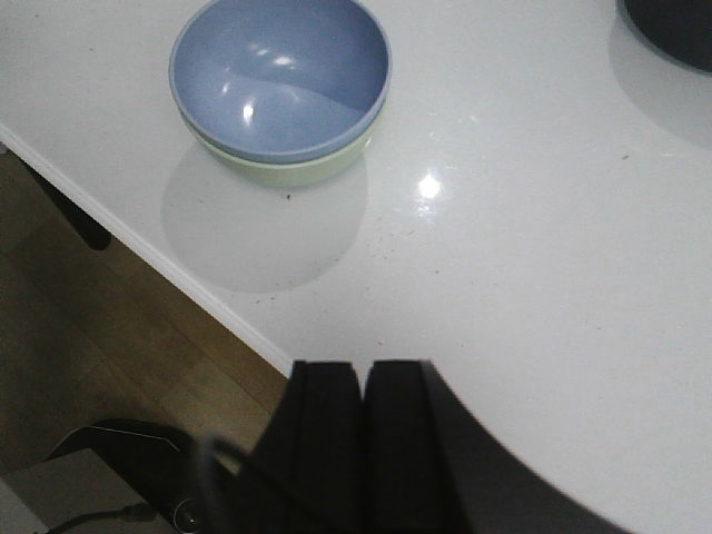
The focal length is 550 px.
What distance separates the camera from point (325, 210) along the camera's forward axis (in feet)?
1.23

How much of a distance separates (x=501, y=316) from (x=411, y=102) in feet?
0.58

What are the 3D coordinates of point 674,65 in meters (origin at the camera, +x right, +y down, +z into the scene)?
(0.257, -0.151, 0.440)

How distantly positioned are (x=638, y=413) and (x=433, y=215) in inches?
6.75

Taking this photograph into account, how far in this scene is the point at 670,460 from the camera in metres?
0.31

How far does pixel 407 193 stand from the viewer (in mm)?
383

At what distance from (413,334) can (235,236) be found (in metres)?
0.13

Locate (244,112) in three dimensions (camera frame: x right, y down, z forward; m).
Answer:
(-0.076, -0.099, 0.385)

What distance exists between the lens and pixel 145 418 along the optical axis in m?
1.13

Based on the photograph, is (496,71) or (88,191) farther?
(496,71)

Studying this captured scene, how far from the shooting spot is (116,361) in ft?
3.86

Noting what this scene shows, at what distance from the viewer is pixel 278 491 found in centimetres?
7.6

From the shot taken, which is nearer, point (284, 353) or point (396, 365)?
point (396, 365)

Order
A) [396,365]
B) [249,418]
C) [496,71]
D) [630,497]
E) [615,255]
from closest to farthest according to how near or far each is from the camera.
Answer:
[396,365], [630,497], [615,255], [496,71], [249,418]

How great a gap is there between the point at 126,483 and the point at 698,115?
91.2 cm

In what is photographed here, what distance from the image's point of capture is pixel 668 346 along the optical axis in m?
0.34

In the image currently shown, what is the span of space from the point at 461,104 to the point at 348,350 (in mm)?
211

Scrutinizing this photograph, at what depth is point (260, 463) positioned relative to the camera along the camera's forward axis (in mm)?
82

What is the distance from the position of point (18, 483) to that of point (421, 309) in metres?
0.63

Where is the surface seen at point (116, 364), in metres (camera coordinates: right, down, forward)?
(-0.502, 0.234, 1.174)

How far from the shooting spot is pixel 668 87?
16.94 inches

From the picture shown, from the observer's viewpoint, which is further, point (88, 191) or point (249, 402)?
point (249, 402)

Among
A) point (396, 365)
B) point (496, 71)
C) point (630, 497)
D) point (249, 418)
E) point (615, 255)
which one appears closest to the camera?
point (396, 365)
